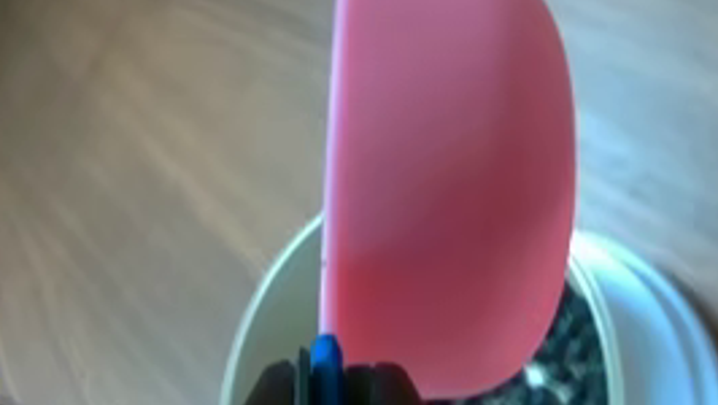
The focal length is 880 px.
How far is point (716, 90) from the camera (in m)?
0.376
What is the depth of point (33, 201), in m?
0.726
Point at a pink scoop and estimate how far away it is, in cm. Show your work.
Location: (452, 114)
Opposite edges: (326, 162), (574, 174)
Span in pixels = √((574 − 326)² + (174 − 162)²) = 248 px
Actual span ≈ 3.6 cm
Depth = focal length × actual span ÷ span in pixels = 880 × 3.6 ÷ 248 = 12.8 cm
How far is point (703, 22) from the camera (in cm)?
39.1
